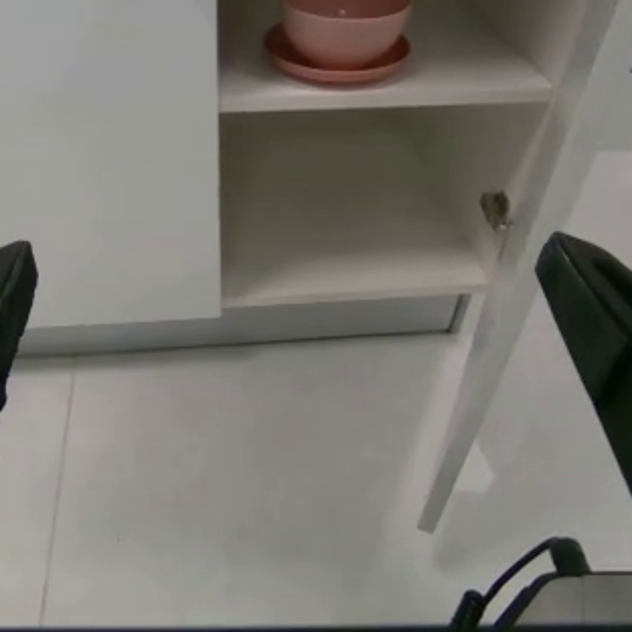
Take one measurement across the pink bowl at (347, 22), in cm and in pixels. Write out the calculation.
Physical size: about 12.9 cm
Endpoints: (284, 22), (406, 22)
Size in pixels = 406 - 284 = 122 px
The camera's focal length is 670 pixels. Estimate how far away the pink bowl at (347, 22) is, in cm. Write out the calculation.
Distance from the camera = focal length * physical size / size in pixels = 670 * 12.9 / 122 = 70.8 cm
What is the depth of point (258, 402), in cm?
89.8
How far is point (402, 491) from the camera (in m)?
0.812
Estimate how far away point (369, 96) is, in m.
0.718
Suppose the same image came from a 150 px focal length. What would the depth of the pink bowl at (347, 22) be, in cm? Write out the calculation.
Distance from the camera = focal length * physical size / size in pixels = 150 * 12.9 / 122 = 15.9 cm
